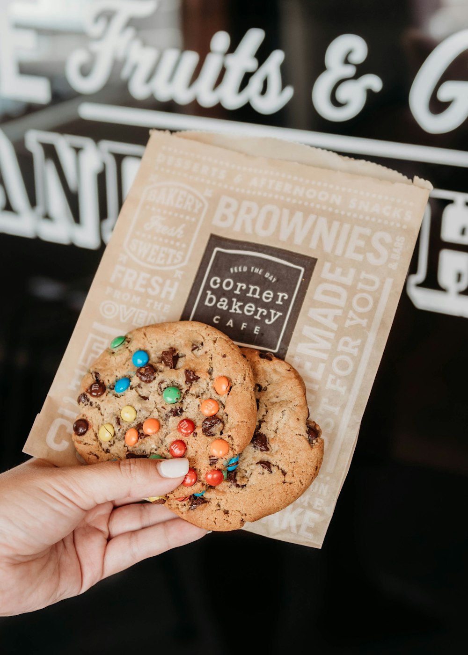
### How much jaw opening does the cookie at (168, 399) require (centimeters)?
I'd put it at 9.1cm.

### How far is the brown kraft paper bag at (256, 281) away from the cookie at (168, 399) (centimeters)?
Roughly 8.4cm in a straight line.

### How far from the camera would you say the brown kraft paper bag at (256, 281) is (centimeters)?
40.1cm, roughly.

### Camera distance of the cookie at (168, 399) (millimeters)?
I'd estimate 368mm.

